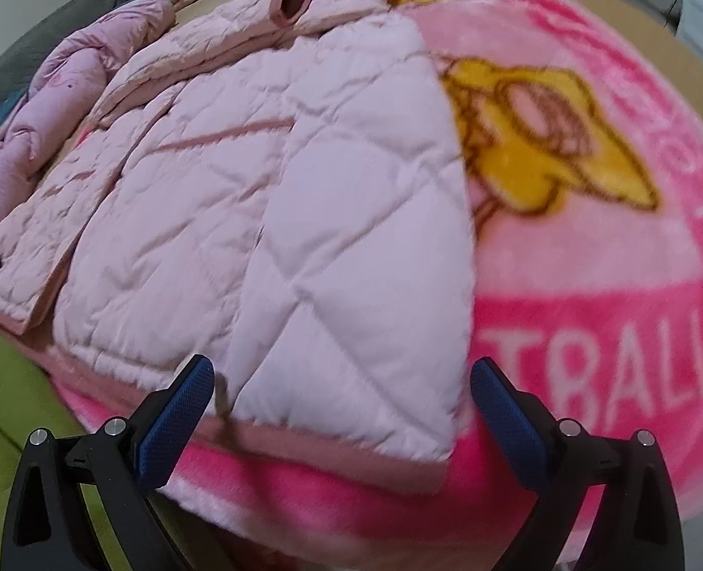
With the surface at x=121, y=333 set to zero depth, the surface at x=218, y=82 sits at 12.5 centimeters.
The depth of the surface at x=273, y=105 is 18.4 centimeters.
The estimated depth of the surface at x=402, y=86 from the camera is 15.5 centimeters.
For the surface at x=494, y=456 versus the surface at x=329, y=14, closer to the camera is the surface at x=494, y=456.
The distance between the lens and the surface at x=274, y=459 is 11.1 centimeters.
